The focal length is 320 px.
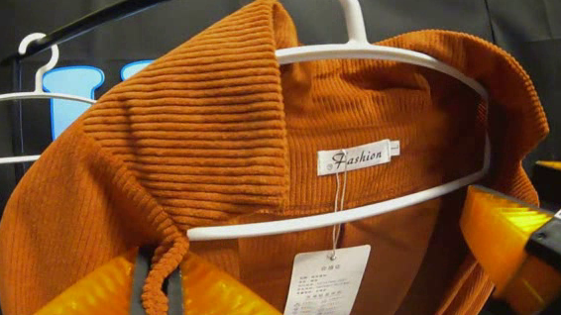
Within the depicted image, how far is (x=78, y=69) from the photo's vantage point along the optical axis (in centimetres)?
57.1

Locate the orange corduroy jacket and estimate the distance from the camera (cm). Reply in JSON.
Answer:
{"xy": [197, 137], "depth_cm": 10.6}

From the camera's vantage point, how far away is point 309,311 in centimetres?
20.8

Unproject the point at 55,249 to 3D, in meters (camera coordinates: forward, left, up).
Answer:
(0.106, 0.090, -0.051)

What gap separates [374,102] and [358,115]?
1.6 cm

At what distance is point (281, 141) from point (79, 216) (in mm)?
85

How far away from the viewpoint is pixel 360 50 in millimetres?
159

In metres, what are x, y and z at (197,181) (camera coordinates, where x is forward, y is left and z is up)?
(0.105, 0.028, -0.010)

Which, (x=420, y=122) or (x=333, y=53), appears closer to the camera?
(x=333, y=53)

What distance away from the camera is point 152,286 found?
9.7 centimetres

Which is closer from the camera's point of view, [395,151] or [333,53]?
[333,53]

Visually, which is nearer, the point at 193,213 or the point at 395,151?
the point at 193,213

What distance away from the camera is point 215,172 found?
4.14 inches

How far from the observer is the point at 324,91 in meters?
0.189

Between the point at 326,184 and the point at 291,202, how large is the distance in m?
0.024

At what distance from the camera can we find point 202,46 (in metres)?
0.111

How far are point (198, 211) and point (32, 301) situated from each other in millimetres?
97

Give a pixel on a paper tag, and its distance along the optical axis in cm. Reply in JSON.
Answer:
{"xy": [328, 283], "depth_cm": 20.7}

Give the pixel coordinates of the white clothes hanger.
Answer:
(366,51)

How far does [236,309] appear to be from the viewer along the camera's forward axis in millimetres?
94
